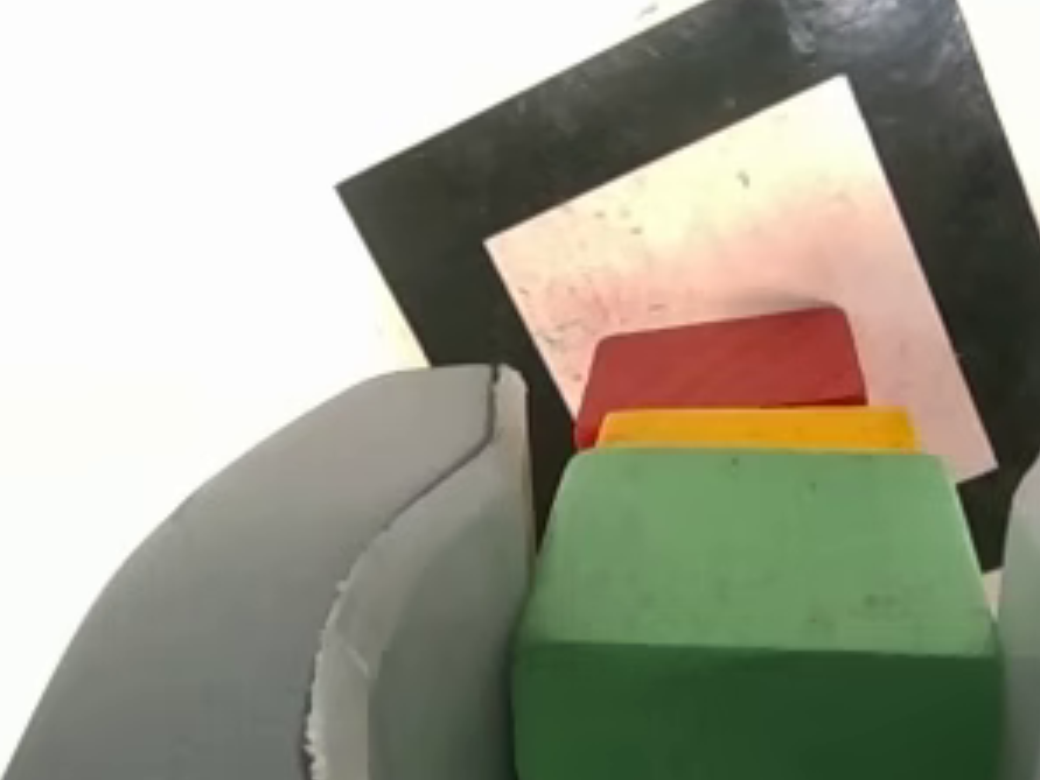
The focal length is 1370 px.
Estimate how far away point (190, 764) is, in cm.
7.8
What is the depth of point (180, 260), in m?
0.231
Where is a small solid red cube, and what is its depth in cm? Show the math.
Pixel: (772, 362)
Edges: (585, 394), (852, 351)
Span in the image = sqrt((852 - 585)**2 + (394 - 351)**2) = 270 px
Actual span ~ 4.0 cm
Depth = focal length * actual span / span in the image = 1370 * 4.0 / 270 = 20.3 cm
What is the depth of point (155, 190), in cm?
22.6
